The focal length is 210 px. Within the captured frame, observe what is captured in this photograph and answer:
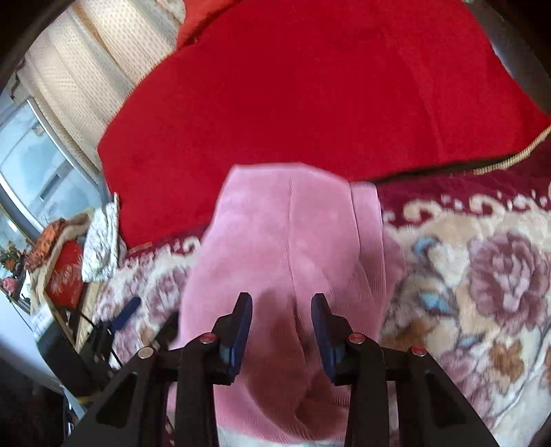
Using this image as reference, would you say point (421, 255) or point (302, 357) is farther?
point (421, 255)

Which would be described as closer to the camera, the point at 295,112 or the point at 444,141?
the point at 444,141

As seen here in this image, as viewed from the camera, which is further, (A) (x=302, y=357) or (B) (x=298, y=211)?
(B) (x=298, y=211)

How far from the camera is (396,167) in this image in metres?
0.279

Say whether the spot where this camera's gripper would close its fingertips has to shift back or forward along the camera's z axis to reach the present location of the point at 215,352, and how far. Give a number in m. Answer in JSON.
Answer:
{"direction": "back", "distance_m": 0.058}

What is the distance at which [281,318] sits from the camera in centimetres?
13.2

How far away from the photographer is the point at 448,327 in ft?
0.436

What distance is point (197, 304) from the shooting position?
0.513 ft

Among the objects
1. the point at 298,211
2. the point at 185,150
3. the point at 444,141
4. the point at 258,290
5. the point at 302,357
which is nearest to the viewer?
the point at 302,357

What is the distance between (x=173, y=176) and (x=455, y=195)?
590mm

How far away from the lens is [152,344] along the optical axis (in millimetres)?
150

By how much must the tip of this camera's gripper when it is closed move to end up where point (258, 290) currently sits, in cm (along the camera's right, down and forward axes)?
(-1.6, 0.0, 2.4)

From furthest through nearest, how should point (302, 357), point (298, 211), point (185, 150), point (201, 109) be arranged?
point (185, 150) > point (201, 109) > point (298, 211) > point (302, 357)

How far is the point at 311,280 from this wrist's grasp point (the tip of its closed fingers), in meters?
0.032

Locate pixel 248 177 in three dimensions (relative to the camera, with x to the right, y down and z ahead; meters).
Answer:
(-0.038, -0.080, 0.252)

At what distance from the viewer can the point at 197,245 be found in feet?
1.305

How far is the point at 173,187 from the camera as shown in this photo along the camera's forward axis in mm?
491

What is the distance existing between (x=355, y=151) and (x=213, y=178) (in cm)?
29.9

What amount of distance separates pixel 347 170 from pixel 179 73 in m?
0.489

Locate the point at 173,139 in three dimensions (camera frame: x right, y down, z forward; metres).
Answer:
(-0.268, -0.260, 0.444)

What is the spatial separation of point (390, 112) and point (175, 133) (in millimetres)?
478

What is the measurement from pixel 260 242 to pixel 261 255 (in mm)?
13

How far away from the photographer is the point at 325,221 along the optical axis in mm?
173

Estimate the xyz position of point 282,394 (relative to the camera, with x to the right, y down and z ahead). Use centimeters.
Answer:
(0.2, 8.9, 9.9)

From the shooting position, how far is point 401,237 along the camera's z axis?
217 millimetres

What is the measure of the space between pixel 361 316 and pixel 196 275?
14.3cm

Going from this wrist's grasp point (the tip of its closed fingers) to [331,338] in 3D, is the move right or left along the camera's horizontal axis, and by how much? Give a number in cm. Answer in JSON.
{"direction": "right", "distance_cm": 1.9}
